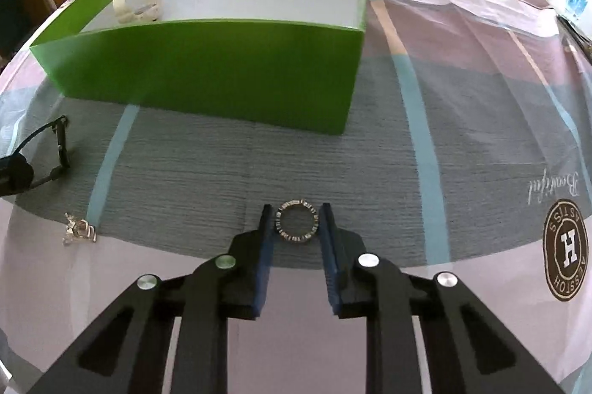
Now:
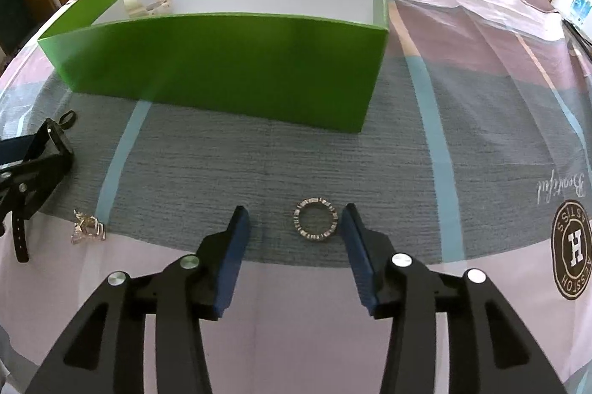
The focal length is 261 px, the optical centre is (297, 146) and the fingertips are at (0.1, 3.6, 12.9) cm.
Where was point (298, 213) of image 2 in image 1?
[279, 216]
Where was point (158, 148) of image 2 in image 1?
[145, 151]
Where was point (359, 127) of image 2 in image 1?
[341, 128]
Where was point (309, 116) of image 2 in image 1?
[290, 118]
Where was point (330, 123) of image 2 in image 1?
[312, 125]
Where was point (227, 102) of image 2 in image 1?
[211, 105]
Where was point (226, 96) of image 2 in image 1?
[208, 99]
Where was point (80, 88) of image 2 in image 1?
[71, 93]
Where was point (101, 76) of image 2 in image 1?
[91, 81]
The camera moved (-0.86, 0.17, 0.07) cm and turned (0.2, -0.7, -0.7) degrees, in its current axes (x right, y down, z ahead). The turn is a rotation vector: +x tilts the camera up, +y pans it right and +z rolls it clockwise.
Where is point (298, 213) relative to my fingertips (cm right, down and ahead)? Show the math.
Same point in image 1: (279, 216)
Lens distortion: small
Corrected for the turn = (279, 216) rotated by (-0.2, 0.7, 0.7) degrees = (281, 217)
Parallax in x = 281 − 298 = -17 px
Pixels from centre = 281 − 297 = -16 px
Depth = (focal length × move right − pixels from centre × move ahead) / parallax = (261 × (-0.86) − (-16) × 0.07) / (-17) = (-224.46 − (-1.12)) / (-17) = -223.34 / (-17) = 13.1 cm
Right of the camera = (x − centre x) × depth / focal length = (298 − 297) × 13.1 / 261 = 0.1 cm
Down from the camera = (y − centre y) × depth / focal length = (213 − 146) × 13.1 / 261 = 3.4 cm
Offset = (right, down, depth) − fingertips = (0.1, 3.4, 13.1) − (0.1, 3.6, 12.9) = (0.0, -0.2, 0.2) cm
Is that point where the fingertips would close? yes
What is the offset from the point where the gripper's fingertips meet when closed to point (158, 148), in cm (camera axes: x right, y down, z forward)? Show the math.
Same point in image 1: (145, 151)
Lens distortion: too large to triangulate
Depth ≈ 15.0 cm
Right of the camera ≈ -8.9 cm
Down from the camera ≈ 0.1 cm
Offset = (right, down, depth) − fingertips = (-8.9, 0.1, 15.0) − (0.1, 3.6, 12.9) = (-9.0, -3.5, 2.1) cm
Is that point where the fingertips would close? no
